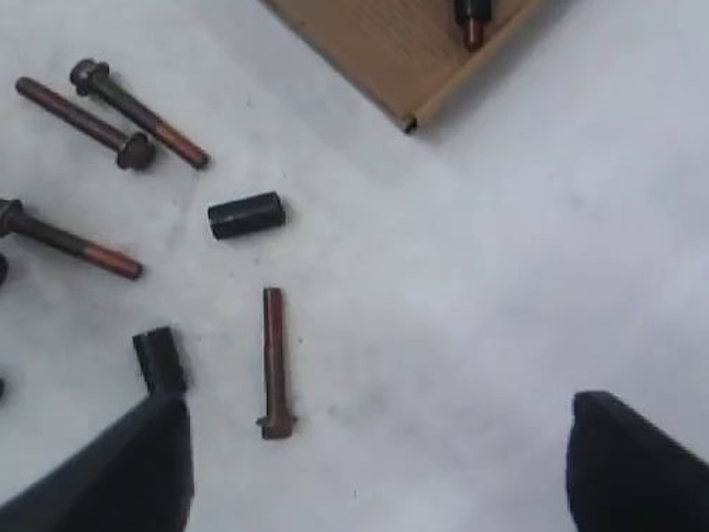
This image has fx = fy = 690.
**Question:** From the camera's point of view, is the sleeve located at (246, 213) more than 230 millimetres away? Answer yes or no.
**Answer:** yes

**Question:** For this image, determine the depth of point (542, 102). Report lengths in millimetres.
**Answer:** Around 347 millimetres.

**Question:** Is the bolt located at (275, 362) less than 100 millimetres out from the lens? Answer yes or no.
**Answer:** no

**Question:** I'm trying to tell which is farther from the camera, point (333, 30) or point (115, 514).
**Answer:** The more distant is point (333, 30).

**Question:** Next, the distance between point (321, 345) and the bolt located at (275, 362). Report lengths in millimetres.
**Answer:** approx 24 millimetres

